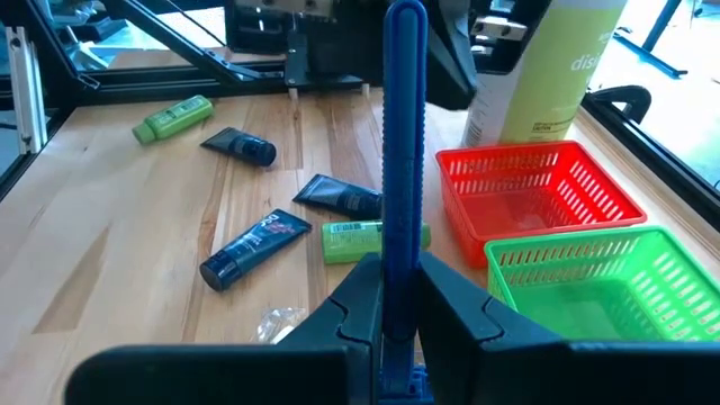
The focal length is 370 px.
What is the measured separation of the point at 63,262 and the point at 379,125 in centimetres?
36.2

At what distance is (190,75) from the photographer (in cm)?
52.9

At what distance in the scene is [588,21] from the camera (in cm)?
28.6

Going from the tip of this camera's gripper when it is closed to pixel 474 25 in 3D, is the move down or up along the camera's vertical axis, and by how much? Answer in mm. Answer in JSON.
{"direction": "up", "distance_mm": 123}

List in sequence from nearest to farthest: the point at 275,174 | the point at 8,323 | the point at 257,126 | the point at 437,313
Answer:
the point at 437,313 < the point at 8,323 < the point at 275,174 < the point at 257,126

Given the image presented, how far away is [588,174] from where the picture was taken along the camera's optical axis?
1.146 ft

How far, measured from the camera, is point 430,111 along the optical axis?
1.666 feet

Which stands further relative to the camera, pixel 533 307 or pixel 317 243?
pixel 317 243

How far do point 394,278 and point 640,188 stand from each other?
1.424 feet

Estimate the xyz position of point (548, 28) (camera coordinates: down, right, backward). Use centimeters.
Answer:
(-14.0, 14.5, -29.1)

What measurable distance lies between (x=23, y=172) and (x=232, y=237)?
10.71 inches

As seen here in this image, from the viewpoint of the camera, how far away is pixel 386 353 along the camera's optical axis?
0.309 feet

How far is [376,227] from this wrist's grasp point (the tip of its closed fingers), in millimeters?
215

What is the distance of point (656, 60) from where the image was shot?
8.217 feet

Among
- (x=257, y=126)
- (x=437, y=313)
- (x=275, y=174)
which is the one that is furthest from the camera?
(x=257, y=126)

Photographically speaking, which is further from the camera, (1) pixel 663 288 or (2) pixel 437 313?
(1) pixel 663 288

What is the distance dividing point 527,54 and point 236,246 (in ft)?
0.970

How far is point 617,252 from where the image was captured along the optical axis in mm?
298

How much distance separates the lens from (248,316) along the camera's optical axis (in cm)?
28.8

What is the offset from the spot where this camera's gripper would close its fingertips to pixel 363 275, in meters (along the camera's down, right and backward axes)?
(-0.001, -0.011, 0.022)

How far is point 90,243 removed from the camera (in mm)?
336

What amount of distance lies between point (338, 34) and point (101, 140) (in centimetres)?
41.3

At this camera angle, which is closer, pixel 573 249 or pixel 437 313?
pixel 437 313

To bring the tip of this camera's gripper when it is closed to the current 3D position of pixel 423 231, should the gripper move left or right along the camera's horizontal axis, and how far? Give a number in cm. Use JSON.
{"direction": "right", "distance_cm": 3.9}

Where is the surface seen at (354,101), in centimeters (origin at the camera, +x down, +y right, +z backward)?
(-14.5, -1.8, -52.3)

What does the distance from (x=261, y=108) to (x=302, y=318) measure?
0.326 meters

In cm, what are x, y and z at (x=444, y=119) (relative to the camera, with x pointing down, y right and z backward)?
(-11.3, 10.5, -49.5)
